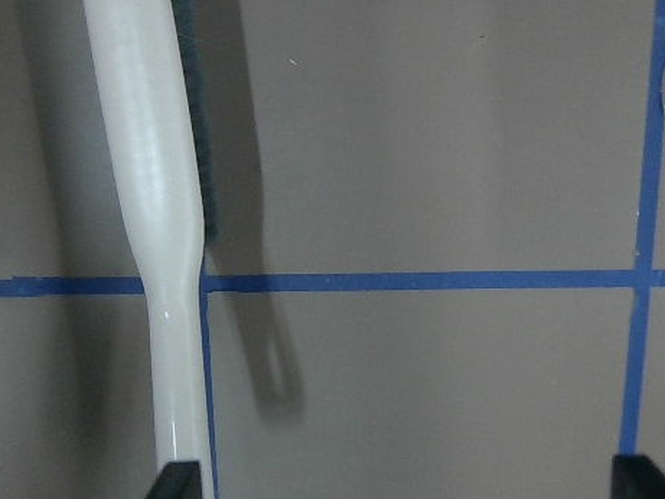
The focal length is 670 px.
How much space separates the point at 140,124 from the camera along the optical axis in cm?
29.5

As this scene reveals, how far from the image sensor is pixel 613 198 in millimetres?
356

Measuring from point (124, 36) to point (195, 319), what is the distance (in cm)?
13.0

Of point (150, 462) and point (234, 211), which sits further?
point (150, 462)

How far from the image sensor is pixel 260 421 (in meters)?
0.39

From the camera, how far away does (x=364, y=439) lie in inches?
15.36

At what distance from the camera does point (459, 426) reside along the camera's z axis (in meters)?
0.39

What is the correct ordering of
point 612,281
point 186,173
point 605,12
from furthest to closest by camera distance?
point 612,281, point 605,12, point 186,173

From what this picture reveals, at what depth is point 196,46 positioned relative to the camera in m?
0.35

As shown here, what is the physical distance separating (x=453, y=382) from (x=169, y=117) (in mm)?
212

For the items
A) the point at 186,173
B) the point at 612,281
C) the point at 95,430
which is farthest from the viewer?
the point at 95,430

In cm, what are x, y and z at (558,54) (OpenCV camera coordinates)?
(11.7, -10.1, 34.1)

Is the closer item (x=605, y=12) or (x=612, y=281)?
(x=605, y=12)

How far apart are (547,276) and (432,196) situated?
0.08 m

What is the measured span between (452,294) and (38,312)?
0.23 meters

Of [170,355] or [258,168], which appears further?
[258,168]

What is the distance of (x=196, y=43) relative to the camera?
1.135 ft

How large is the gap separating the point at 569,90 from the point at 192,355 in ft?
0.76

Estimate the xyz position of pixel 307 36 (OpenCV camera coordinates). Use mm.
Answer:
(-13, -110, 344)

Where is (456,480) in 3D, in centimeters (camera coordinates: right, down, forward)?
(7.3, 13.6, 39.4)

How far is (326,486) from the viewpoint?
1.304 feet

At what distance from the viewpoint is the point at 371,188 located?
0.36 meters

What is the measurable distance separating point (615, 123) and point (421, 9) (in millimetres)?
118
